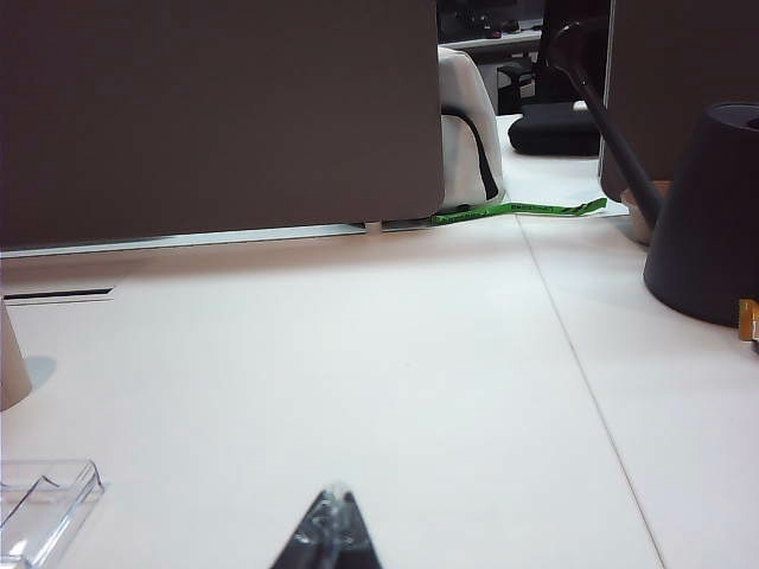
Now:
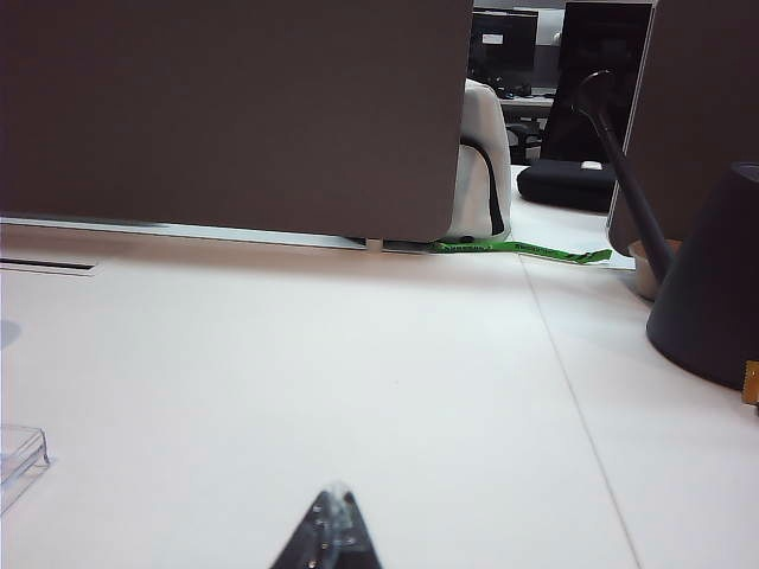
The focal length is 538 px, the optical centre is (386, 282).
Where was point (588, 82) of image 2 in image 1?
[560, 36]
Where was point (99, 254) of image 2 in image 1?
[115, 275]
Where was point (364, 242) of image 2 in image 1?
[363, 226]
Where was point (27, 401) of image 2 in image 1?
[75, 431]
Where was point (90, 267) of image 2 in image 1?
[109, 290]
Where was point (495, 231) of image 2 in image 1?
[489, 196]
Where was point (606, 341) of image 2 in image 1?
[605, 295]
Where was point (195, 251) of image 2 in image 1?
[204, 260]
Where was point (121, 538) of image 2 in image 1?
[179, 547]
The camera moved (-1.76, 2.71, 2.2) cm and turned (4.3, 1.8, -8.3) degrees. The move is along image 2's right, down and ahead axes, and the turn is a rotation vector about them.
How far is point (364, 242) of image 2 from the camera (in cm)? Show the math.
In image 1: (363, 226)
Lens distortion: small
Corrected for the turn = (363, 226) rotated by (-4.3, -1.8, 8.3) degrees = (352, 262)
Shift in y = 262 - 242 = 20 px
Pixels from centre = 262 - 282 = -20 px
Depth = (focal length · move down - pixels from centre · move ahead) / shift = (538 · 2.71 - (-20) · 2.2) / 20 = (1457.98 - (-44)) / 20 = 1501.98 / 20 = 75.1 cm
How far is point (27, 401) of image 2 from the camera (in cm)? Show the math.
In image 1: (75, 431)
Lens distortion: small
Corrected for the turn = (75, 431) rotated by (-4.3, -1.8, 8.3) degrees = (23, 429)
Shift in y = 429 - 401 = 28 px
Pixels from centre = 429 - 282 = 147 px
Depth = (focal length · move down - pixels from centre · move ahead) / shift = (538 · 2.71 - 147 · 2.2) / 28 = (1457.98 - 323.4) / 28 = 1134.58 / 28 = 40.5 cm
